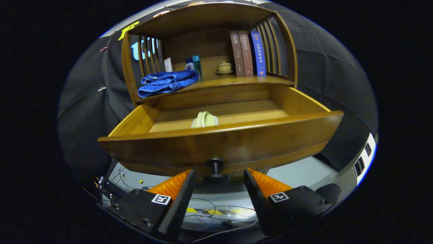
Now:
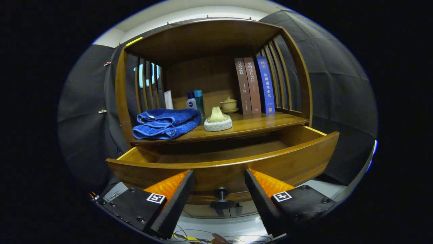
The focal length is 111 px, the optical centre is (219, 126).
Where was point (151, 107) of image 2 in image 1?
[152, 72]
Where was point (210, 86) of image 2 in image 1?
[207, 52]
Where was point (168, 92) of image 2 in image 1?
[168, 59]
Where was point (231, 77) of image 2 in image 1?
[226, 46]
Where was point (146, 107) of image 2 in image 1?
[149, 73]
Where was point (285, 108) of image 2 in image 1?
[275, 72]
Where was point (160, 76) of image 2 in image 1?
[160, 47]
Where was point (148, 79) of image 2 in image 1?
[149, 51]
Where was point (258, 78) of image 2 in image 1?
[251, 47]
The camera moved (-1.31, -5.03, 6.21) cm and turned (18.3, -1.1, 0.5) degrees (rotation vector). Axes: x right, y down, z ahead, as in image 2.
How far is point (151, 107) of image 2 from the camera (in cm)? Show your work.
In image 1: (152, 72)
Lens distortion: too large to triangulate
Depth by eye ≈ 39.5 cm
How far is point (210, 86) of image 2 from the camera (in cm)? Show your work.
In image 1: (207, 52)
Lens distortion: too large to triangulate
Depth by eye ≈ 54.3 cm
